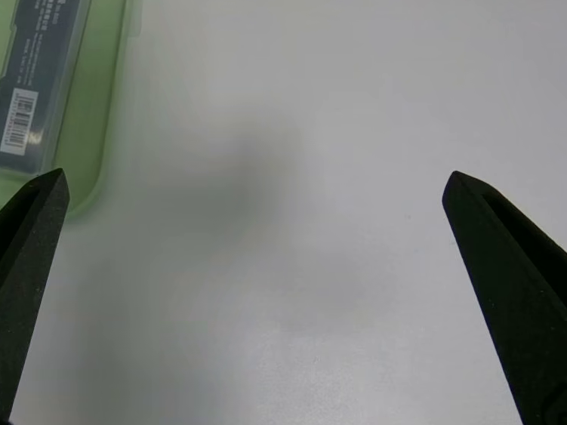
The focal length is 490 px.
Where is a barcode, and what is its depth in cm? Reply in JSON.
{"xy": [19, 121], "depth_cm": 25.3}
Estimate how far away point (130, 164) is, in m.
0.268
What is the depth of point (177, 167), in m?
0.267
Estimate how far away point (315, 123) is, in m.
0.269
